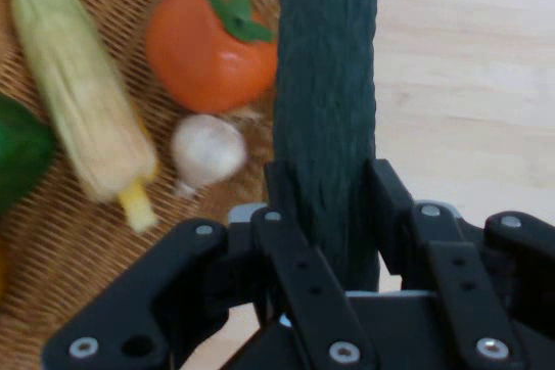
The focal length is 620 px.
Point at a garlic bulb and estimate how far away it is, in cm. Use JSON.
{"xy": [209, 146], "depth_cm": 38.5}
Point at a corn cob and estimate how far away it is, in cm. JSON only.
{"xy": [103, 136], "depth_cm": 36.4}
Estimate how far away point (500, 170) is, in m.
0.457
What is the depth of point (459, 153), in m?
0.458
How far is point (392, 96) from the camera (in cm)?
46.6
